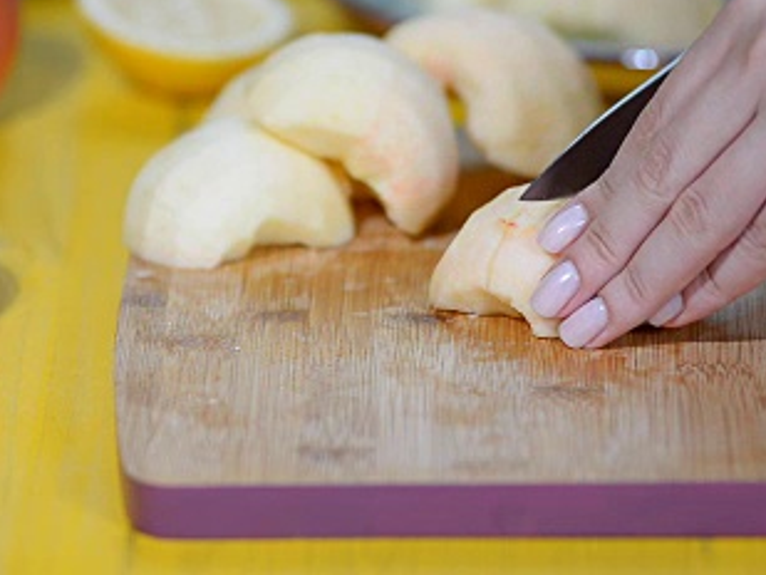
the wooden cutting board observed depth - 0.80 m
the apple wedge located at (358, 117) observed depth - 0.89 m
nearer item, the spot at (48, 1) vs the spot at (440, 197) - the spot at (440, 197)
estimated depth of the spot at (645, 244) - 0.82 m
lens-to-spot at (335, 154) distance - 0.90 m
